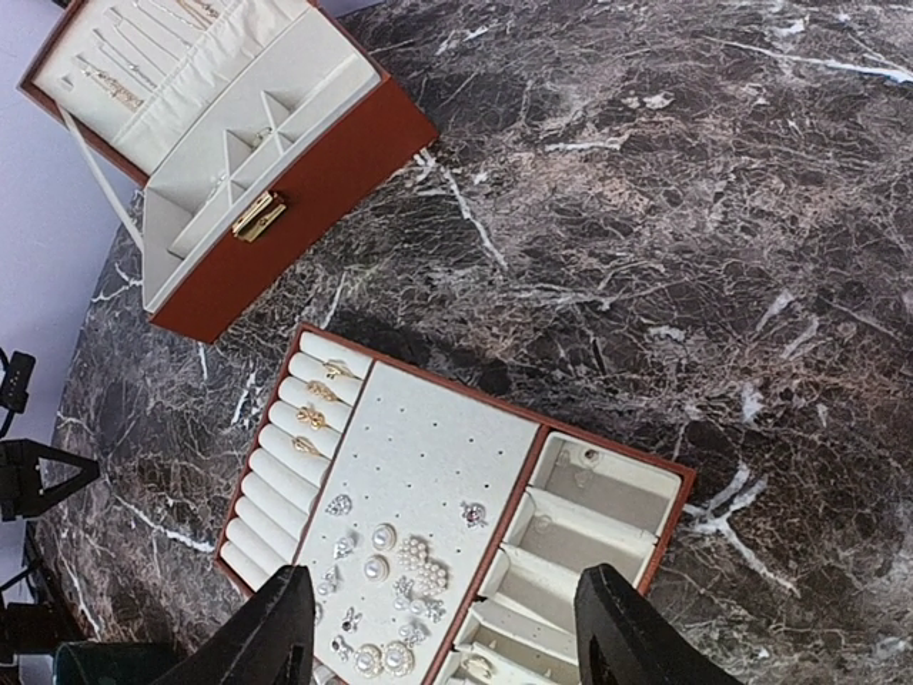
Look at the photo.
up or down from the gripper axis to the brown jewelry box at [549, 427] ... down
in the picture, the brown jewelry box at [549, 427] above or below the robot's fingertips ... above
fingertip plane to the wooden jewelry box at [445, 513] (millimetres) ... 81
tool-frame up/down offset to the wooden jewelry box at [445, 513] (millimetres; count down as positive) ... 58
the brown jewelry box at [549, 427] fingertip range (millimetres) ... 100
